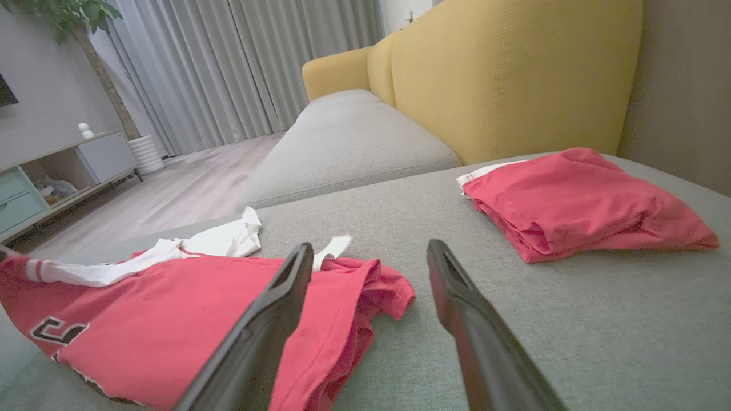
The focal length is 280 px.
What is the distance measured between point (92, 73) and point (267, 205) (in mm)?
3474

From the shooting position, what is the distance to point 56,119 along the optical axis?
2.20 metres

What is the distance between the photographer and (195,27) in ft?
9.67

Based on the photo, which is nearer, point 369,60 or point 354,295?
point 354,295

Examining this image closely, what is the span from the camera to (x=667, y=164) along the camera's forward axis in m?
0.51

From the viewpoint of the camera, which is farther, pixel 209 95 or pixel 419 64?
pixel 209 95

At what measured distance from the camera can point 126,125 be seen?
2719 millimetres

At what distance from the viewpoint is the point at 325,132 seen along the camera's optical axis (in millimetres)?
934

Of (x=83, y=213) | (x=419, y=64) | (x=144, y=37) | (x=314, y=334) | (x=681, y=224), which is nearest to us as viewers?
(x=314, y=334)

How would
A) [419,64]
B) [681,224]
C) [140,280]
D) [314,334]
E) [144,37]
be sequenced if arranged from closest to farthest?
[314,334], [681,224], [140,280], [419,64], [144,37]

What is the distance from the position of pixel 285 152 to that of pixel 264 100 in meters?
3.00

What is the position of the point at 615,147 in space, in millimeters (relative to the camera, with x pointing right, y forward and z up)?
(530, 581, 172)

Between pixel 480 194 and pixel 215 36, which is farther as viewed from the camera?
pixel 215 36

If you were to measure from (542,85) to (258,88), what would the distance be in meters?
3.50

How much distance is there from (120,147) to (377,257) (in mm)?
3144

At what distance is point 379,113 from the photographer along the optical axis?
109.8 centimetres

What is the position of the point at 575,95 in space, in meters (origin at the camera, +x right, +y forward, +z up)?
(0.397, 0.521, 0.252)

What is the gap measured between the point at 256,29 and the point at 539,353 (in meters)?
3.85

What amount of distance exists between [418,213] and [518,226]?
4.49 inches

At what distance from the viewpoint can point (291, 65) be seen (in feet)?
10.55

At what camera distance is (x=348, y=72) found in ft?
8.25

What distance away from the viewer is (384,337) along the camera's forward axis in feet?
0.66

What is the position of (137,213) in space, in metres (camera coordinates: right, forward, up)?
(-1.520, 1.839, 0.100)
